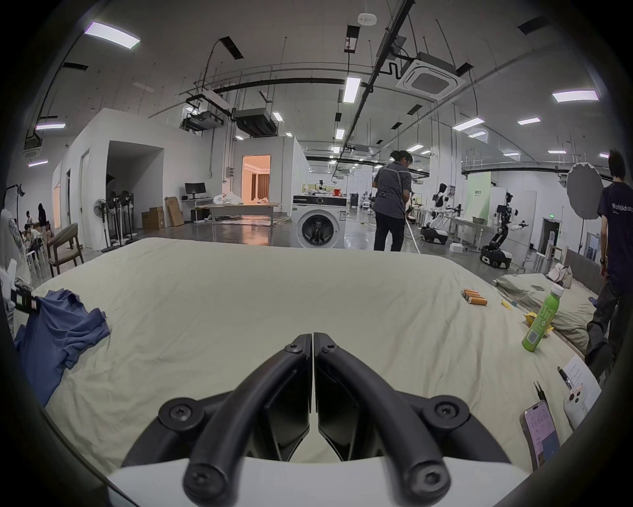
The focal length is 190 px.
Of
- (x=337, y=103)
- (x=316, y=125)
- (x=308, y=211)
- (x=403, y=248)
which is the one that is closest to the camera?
(x=308, y=211)

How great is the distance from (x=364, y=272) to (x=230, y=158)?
23.167 feet

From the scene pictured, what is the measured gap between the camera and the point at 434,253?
130.19 inches

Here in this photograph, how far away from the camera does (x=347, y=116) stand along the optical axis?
712.5cm

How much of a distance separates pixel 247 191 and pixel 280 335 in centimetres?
757.5

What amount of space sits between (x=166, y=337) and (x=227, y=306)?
0.556ft

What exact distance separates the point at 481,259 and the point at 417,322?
406.5 cm

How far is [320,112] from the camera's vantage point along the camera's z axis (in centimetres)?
705.8

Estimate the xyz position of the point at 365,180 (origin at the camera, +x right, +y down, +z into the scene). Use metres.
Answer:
(2.022, -3.087, 7.270)

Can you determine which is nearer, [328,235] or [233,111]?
[328,235]

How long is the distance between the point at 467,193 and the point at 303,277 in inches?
229.80

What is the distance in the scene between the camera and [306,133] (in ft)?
24.89

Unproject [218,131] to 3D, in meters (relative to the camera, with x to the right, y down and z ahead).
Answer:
(-3.469, -4.307, 5.080)

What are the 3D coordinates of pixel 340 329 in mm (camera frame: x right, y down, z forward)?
(50, 159, 370)

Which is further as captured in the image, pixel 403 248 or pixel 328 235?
pixel 403 248

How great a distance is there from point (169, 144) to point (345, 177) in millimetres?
6547

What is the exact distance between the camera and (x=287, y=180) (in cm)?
633.0

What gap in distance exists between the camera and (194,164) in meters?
4.92

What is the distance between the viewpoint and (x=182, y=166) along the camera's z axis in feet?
14.53

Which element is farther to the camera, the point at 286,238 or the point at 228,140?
the point at 228,140

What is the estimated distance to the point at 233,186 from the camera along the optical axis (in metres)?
6.38

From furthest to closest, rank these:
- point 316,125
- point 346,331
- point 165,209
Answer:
1. point 316,125
2. point 165,209
3. point 346,331

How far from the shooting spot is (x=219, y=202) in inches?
78.58
